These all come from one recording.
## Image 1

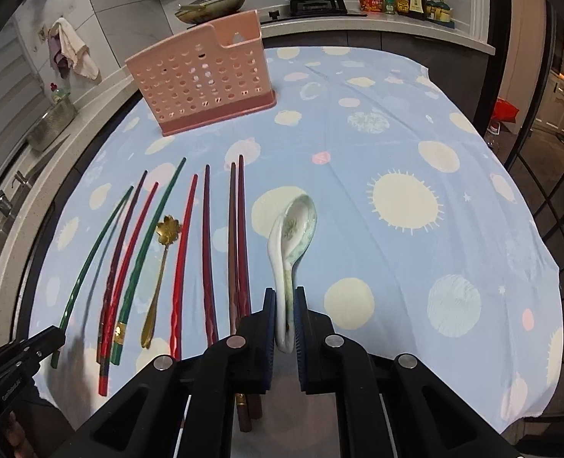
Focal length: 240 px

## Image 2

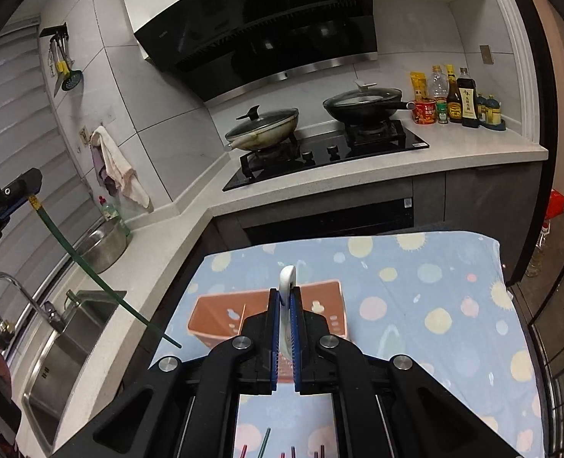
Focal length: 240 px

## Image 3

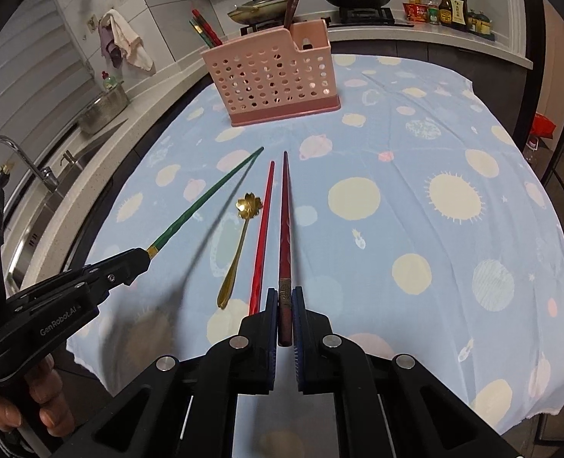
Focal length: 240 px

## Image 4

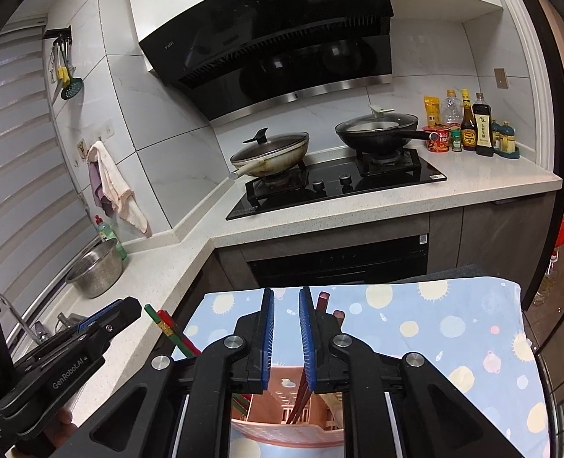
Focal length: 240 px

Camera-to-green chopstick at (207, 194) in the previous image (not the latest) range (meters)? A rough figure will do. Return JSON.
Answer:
{"result_m": 0.25}
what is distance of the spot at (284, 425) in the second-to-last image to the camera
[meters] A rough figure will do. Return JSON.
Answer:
{"result_m": 0.12}
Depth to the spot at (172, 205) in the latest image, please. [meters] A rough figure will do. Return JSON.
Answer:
{"result_m": 0.79}
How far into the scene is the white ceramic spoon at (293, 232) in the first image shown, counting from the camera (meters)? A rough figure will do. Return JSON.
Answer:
{"result_m": 0.16}
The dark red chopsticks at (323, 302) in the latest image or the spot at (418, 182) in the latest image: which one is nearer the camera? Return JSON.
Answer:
{"result": "dark red chopsticks at (323, 302) in the latest image"}
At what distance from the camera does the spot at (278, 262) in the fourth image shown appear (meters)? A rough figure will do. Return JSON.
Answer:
{"result_m": 0.76}
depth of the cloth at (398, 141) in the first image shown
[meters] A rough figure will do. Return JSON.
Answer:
{"result_m": 0.22}
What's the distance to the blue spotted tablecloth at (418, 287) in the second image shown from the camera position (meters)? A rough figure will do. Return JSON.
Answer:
{"result_m": 0.35}
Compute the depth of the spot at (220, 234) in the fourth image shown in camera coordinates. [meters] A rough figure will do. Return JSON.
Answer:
{"result_m": 0.74}
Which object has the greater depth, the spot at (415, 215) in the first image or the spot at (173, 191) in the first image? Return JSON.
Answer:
{"result": "spot at (173, 191) in the first image"}
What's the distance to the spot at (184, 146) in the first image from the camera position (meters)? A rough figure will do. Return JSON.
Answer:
{"result_m": 0.29}
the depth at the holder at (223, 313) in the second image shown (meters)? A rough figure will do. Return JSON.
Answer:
{"result_m": 0.31}
